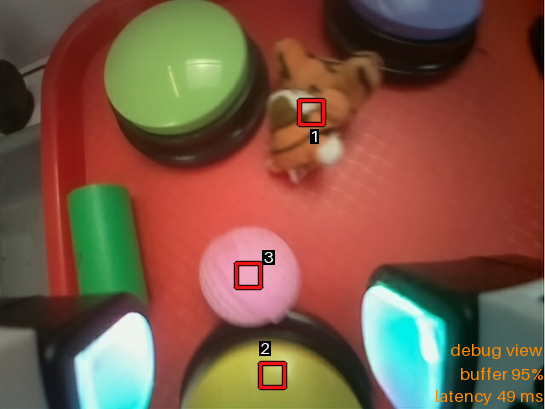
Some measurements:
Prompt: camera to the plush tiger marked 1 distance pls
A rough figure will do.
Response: roughly 5 in

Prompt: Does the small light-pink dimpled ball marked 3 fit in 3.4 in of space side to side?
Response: yes

